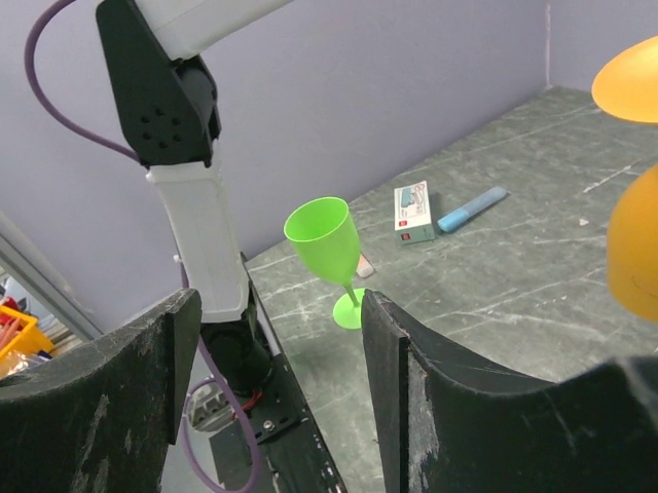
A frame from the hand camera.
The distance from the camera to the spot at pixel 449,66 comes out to 82.2 cm.
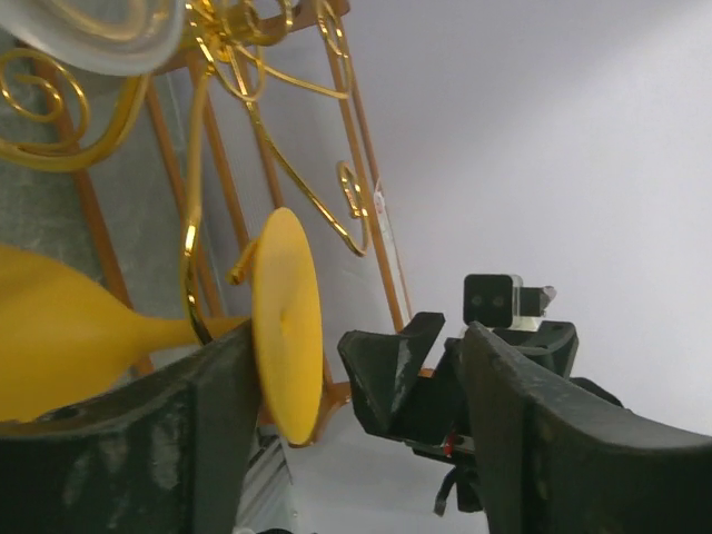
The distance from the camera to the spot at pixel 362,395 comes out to 27.7 cm.
